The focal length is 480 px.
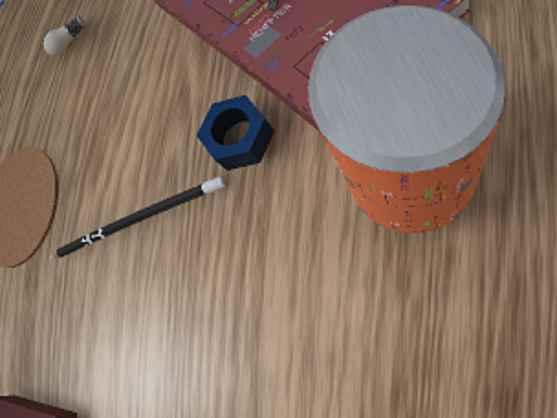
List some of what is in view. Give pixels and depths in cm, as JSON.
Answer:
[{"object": "pencil", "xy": [141, 215], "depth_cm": 30.7}, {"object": "can", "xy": [407, 112], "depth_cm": 16.4}, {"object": "bulb", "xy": [63, 35], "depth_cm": 37.0}, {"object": "coaster", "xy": [19, 208], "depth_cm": 35.1}, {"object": "nut", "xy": [228, 120], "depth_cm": 30.4}]

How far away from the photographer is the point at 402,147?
0.161 metres

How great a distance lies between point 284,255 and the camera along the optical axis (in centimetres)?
27.9

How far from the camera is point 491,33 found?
28.0 centimetres

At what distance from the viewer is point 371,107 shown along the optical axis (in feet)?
0.554

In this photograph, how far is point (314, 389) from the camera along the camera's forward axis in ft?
0.834

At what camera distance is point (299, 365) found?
26.0 cm

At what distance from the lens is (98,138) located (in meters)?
0.346

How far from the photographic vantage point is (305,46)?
0.291 meters
